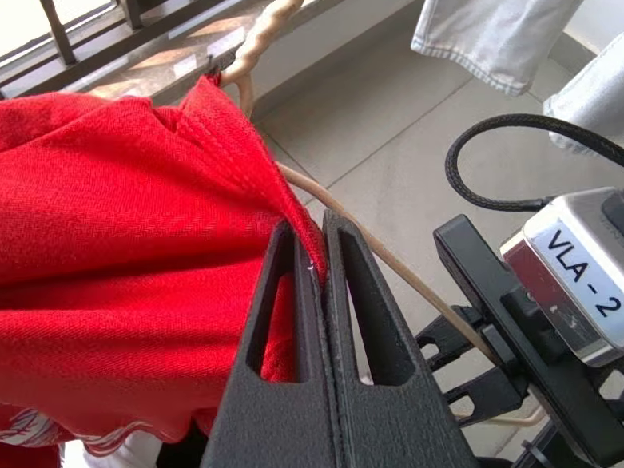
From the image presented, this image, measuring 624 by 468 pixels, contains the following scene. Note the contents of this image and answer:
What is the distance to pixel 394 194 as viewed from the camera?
47.75 inches

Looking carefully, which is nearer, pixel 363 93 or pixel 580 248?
pixel 580 248

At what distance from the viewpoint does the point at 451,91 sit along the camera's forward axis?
136.9 cm

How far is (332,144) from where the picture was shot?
49.88 inches

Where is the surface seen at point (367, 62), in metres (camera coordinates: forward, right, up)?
(1.398, 0.142, 0.450)

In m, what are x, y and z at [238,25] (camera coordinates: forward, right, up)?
(1.023, -0.147, 0.410)

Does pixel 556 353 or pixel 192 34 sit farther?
pixel 192 34

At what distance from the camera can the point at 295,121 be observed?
1293mm

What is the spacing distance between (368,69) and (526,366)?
1236 millimetres

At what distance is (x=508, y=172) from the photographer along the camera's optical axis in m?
1.27

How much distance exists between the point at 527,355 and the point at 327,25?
3.539 ft

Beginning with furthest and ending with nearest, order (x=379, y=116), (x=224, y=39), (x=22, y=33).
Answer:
(x=379, y=116) → (x=224, y=39) → (x=22, y=33)

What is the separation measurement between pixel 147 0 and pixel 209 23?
0.452 feet

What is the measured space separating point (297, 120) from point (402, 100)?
274mm

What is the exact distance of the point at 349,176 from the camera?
4.030 ft

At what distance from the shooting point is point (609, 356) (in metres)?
0.17

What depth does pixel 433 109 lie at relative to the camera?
4.396ft
